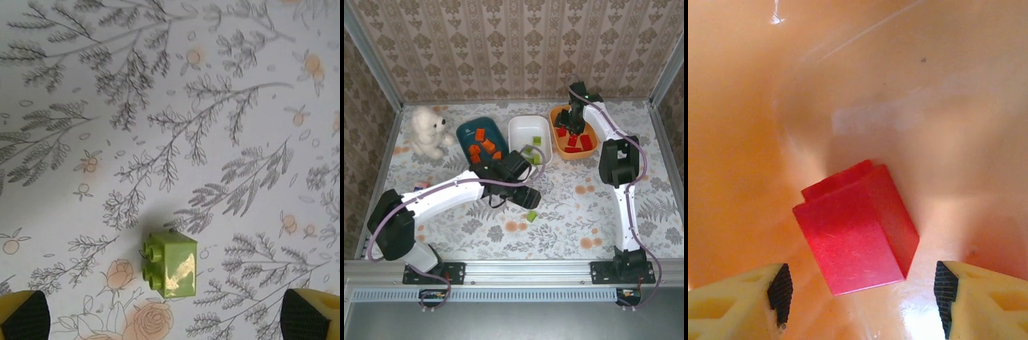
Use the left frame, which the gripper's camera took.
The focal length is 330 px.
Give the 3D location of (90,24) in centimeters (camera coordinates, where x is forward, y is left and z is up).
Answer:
(19.7, 4.7, 8.5)

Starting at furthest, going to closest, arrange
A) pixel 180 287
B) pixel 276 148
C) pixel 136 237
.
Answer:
pixel 276 148 → pixel 136 237 → pixel 180 287

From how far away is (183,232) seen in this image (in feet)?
0.707

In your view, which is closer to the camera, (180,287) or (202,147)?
(180,287)

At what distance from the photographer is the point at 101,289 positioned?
0.652 ft

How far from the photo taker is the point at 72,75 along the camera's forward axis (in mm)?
194

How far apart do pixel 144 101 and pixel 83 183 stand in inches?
2.46

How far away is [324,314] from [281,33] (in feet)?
0.704

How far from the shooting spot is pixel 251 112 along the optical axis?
0.760 feet

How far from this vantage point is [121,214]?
20.3cm

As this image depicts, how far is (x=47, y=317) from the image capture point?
0.091m

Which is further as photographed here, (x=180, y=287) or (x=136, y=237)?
(x=136, y=237)

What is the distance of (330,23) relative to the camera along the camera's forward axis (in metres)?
0.253

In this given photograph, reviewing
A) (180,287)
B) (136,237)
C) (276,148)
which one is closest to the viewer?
(180,287)

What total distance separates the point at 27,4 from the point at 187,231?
0.538 feet

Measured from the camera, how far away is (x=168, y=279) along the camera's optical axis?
179mm

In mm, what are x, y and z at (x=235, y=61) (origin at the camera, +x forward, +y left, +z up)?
(228, -44, 73)

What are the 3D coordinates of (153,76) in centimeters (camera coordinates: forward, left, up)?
(20.9, 1.1, 5.8)

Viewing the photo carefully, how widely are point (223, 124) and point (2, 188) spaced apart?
142 mm

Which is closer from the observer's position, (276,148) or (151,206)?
(151,206)

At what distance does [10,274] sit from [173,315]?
0.340 ft

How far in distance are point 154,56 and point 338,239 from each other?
19.2 cm

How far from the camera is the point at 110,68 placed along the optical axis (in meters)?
0.201
